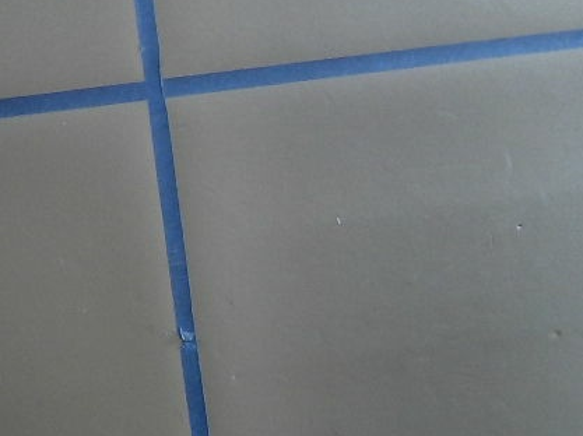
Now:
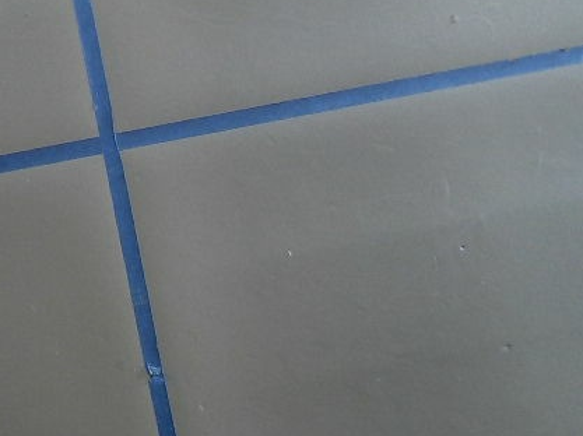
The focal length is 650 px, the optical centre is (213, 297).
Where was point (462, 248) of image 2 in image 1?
[519, 227]
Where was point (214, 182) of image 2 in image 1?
[264, 139]
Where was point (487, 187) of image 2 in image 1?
[550, 165]
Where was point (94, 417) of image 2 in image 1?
[120, 381]
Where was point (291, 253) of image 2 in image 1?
[340, 221]
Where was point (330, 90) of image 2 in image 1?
[395, 48]
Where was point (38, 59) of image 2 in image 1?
out of view
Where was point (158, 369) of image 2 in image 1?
[191, 335]
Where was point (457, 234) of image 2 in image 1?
[516, 211]
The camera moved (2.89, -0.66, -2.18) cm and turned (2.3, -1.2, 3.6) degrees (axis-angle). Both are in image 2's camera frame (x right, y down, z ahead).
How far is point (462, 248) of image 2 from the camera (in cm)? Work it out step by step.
Same point in image 1: (519, 227)
Lens distortion: small
With the camera's turn undone = (519, 227) rotated by (-2.3, 1.2, -3.6) degrees = (530, 233)
Parallax in x = 530 - 462 = 68 px
Pixels from centre = 530 - 213 = 317 px
Depth = (focal length * move right - pixels from centre * move ahead) / parallax = (650 * 2.89 - 317 * (-2.18)) / 68 = (1878.5 - (-691.06)) / 68 = 2569.56 / 68 = 37.8 cm
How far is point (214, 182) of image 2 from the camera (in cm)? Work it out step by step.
Same point in image 1: (264, 139)
Lens distortion: small
With the camera's turn undone = (264, 139) rotated by (-2.3, 1.2, -3.6) degrees = (268, 163)
Parallax in x = 268 - 214 = 54 px
Pixels from centre = 268 - 213 = 55 px
Depth = (focal length * move right - pixels from centre * move ahead) / parallax = (650 * 2.89 - 55 * (-2.18)) / 54 = (1878.5 - (-119.9)) / 54 = 1998.4 / 54 = 37.0 cm
